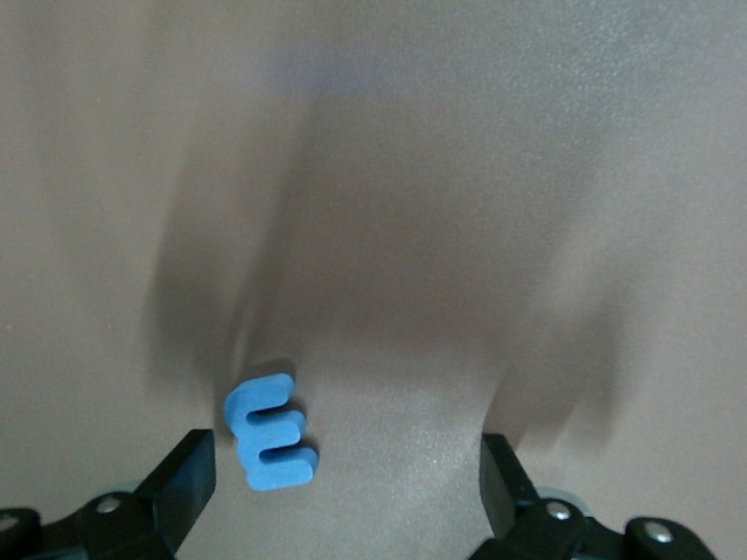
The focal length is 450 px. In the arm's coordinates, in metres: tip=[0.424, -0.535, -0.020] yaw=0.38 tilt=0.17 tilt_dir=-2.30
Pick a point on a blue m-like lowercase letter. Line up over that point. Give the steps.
Blue m-like lowercase letter: pixel (267, 431)
Going straight down, the gripper lands at: (348, 456)
Offset right in the image ~ -0.023 m
Offset up in the image ~ 0.018 m
Image right, in the arm's axes = (cos(yaw), sin(yaw)) = (cos(0.38), sin(0.38)) = (0.929, 0.371)
Image up, in the arm's axes = (-sin(yaw), cos(yaw)) = (-0.371, 0.929)
Move = offset right * image right + offset up * image up = -0.023 * (0.929, 0.371) + 0.018 * (-0.371, 0.929) = (-0.028, 0.008) m
Goal = tip + move = (0.424, -0.535) + (-0.028, 0.008) = (0.396, -0.527) m
Length of the move = sqrt((-0.028)**2 + 0.008**2) = 0.029 m
Lined up already (within 0.02 m)? 0.029 >= 0.02, so no
